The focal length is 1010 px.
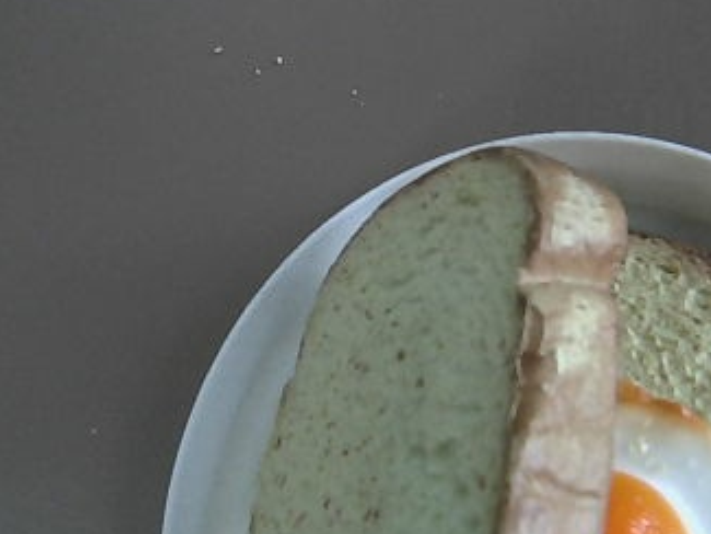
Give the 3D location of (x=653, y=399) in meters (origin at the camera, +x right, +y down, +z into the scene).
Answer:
(0.065, 0.029, 0.220)

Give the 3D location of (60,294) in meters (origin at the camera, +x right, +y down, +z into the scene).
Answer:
(-0.104, 0.010, 0.363)

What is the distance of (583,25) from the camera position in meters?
0.282

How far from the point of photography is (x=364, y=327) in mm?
202

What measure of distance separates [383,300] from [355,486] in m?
0.036

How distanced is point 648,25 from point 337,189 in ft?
0.337

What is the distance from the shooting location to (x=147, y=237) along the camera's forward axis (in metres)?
0.348

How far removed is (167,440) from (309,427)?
4.77 inches

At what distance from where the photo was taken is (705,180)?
0.751 feet

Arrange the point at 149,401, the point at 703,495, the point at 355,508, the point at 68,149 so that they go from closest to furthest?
the point at 355,508, the point at 703,495, the point at 149,401, the point at 68,149

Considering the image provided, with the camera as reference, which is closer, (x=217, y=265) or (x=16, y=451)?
(x=217, y=265)

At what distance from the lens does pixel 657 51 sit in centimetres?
26.8

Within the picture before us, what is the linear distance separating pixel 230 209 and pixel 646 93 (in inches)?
5.42

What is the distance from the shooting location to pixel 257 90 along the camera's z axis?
0.340 metres

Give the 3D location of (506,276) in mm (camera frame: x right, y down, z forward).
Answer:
(24, 2, 163)

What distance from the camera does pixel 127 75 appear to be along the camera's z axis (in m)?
0.375

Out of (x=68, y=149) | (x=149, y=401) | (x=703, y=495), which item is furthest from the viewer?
(x=68, y=149)

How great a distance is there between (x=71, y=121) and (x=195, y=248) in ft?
0.286

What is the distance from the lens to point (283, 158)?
0.326m

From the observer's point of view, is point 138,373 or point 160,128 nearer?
point 138,373

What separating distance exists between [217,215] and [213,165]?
1.9 centimetres

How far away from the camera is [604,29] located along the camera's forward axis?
27.8cm

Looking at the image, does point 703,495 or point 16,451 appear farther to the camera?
point 16,451
